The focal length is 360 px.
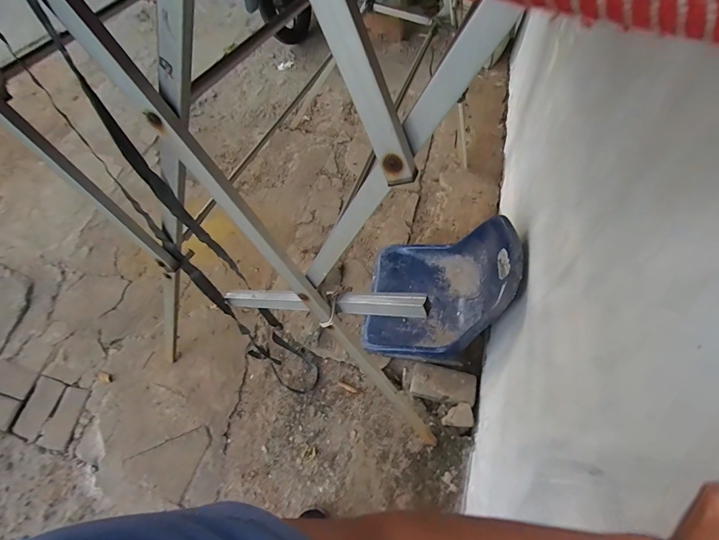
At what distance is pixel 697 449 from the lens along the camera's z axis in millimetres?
347

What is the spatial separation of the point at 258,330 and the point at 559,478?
1.160 meters

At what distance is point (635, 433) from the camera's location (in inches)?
17.45

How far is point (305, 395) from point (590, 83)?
1.276 metres

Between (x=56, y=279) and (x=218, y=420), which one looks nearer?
(x=218, y=420)

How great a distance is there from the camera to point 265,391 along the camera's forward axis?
4.557 feet

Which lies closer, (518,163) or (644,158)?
(644,158)

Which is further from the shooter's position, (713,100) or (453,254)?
(453,254)

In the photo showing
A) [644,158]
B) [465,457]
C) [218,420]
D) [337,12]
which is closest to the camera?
[337,12]

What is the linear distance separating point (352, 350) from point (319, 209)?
1034 mm

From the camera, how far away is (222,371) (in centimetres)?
141.5

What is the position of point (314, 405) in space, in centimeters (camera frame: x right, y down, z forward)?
(-16.7, 50.0, 134.3)

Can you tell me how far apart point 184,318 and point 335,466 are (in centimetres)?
82.7

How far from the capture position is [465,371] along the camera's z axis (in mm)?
1303

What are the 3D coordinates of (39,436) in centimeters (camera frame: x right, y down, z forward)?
(-121.2, 63.2, 138.3)

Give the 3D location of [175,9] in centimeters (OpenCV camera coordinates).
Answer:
(-19.3, -27.4, 38.4)

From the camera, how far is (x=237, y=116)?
2.341 meters

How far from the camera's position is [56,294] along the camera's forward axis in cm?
167.7

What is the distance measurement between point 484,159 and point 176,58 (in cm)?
171.4

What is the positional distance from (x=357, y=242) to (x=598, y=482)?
1274mm

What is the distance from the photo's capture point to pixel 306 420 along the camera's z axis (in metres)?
1.330

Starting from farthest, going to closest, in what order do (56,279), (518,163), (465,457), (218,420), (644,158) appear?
(56,279)
(518,163)
(218,420)
(465,457)
(644,158)

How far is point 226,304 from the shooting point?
3.289ft
